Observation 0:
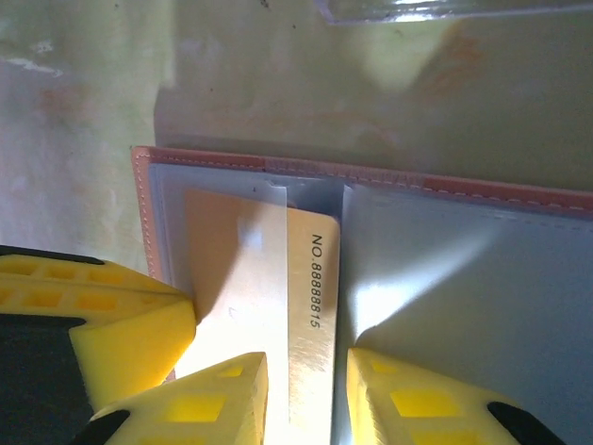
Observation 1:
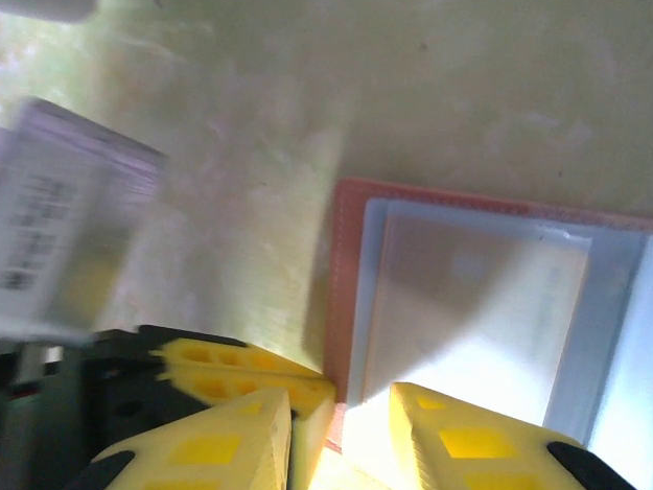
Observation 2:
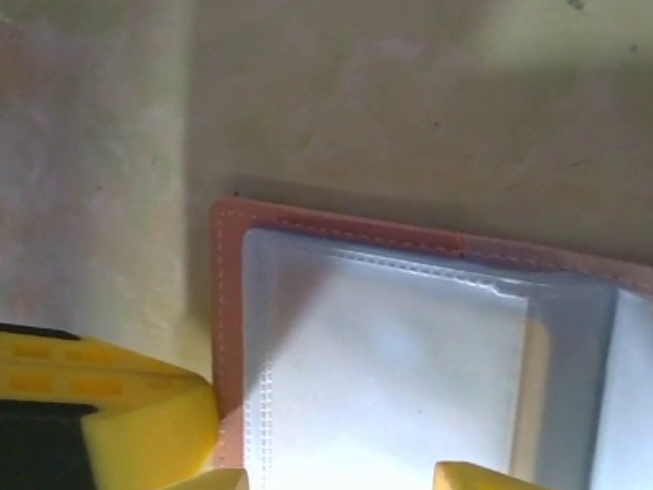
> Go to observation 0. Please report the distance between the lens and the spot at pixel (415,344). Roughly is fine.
approx. 3 inches
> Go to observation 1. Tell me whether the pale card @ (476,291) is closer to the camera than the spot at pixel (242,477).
nope
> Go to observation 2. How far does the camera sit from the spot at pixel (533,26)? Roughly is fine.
approx. 4 inches
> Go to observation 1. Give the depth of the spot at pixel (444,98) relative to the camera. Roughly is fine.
approx. 5 inches
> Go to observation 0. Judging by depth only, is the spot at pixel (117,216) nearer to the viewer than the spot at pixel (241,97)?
nope
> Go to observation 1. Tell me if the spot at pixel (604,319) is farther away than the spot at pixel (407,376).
nope
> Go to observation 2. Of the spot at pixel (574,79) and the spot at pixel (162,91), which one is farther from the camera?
the spot at pixel (162,91)
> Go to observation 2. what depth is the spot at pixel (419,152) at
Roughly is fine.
approx. 5 inches
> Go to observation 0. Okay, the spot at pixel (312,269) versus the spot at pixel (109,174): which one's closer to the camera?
the spot at pixel (312,269)
